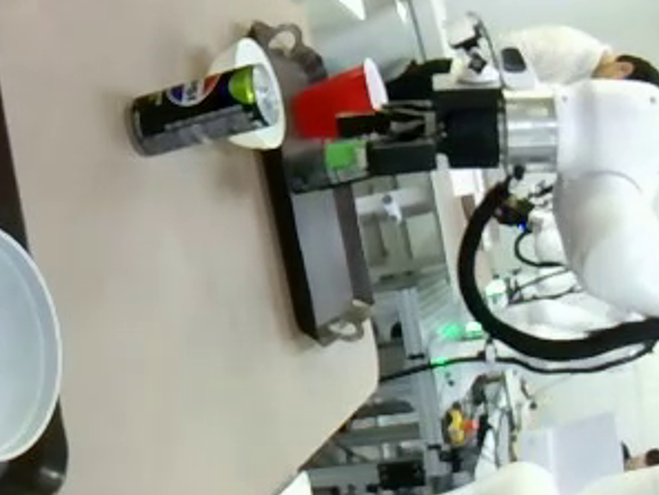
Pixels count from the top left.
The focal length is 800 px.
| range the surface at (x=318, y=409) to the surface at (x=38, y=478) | 61 centimeters |
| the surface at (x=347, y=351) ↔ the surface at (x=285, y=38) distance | 46 centimeters |
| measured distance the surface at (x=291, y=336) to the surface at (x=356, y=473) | 223 centimeters |
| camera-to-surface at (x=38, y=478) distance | 43 centimeters |
